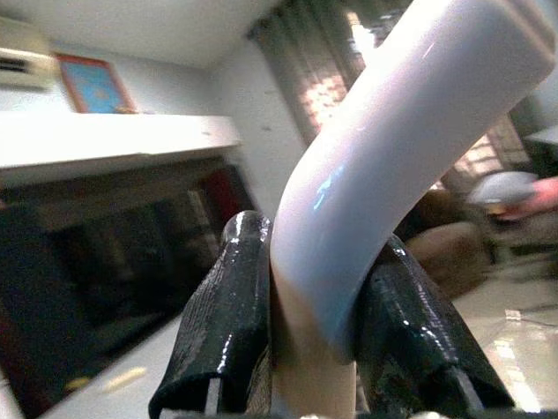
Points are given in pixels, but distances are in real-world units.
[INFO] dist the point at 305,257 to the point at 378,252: 0.5 inches
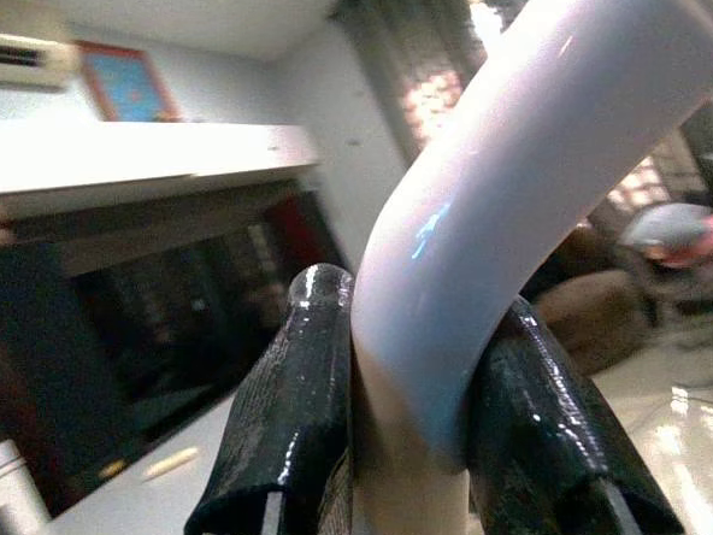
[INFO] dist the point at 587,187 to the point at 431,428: 1.5 inches
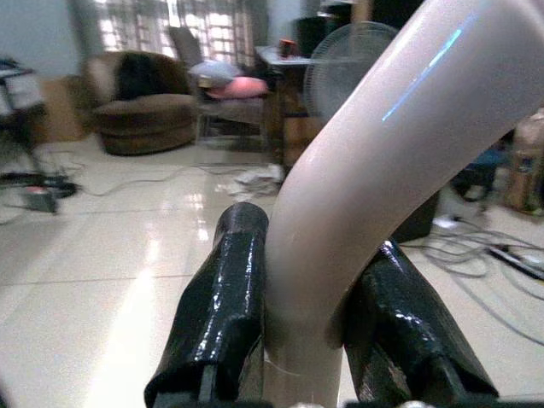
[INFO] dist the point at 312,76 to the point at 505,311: 36.3 inches
